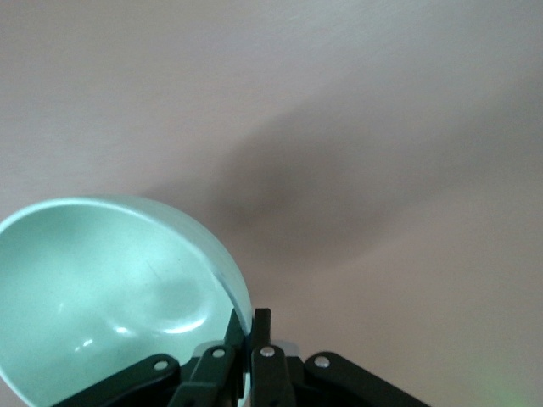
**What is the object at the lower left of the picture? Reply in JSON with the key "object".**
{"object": "bowl"}

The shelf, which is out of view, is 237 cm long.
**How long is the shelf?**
The shelf is 237 cm long.

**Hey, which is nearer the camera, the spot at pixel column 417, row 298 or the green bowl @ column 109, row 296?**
The green bowl @ column 109, row 296, by the look of it.

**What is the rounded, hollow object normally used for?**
Holding food

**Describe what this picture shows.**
A black gripper holds the rim of a shiny pale green bowl in front of a plain, light surface with a soft shadow on it.

